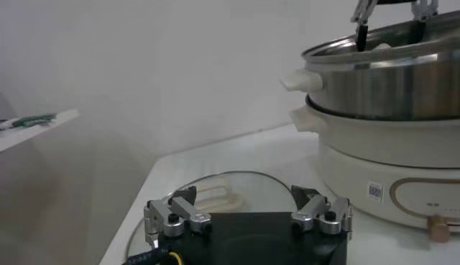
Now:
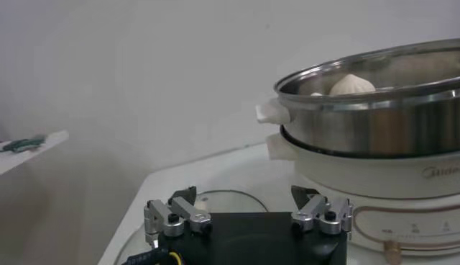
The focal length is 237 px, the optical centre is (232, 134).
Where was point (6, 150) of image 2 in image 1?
[15, 126]
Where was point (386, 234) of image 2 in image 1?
[431, 208]
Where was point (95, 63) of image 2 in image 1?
[106, 41]
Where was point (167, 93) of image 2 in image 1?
[179, 74]
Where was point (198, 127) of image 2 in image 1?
[211, 109]
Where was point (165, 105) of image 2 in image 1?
[177, 86]
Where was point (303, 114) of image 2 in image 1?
[336, 76]
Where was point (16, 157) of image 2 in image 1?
[26, 130]
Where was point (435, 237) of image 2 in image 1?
out of view
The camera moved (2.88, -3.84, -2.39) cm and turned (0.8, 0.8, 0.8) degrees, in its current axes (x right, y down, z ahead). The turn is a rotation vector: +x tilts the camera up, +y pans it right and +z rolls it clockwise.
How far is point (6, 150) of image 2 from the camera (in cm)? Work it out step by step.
Same point in image 1: (15, 126)
Lens distortion: small
With the camera's turn undone = (15, 126) rotated by (-0.8, -0.8, -0.8) degrees = (9, 132)
Disparity in y = 132 - 150 = -18 px
Pixels from centre = 132 - 134 = -2 px
Depth = (focal length × move down - pixels from centre × move ahead) / disparity = (237 × (-3.84) - (-2) × (-2.39)) / (-18) = (-910.08 - 4.78) / (-18) = -914.86 / (-18) = 50.8 cm
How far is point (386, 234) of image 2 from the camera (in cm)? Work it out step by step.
Same point in image 1: (431, 208)
Lens distortion: small
With the camera's turn undone = (431, 208) rotated by (-0.8, -0.8, -0.8) degrees = (427, 208)
Disparity in x = 427 - 386 = 41 px
Pixels from centre = 427 - 232 = 195 px
Depth = (focal length × move right - pixels from centre × move ahead) / disparity = (237 × 2.88 - 195 × (-2.39)) / 41 = (682.56 - (-466.05)) / 41 = 1148.61 / 41 = 28.0 cm
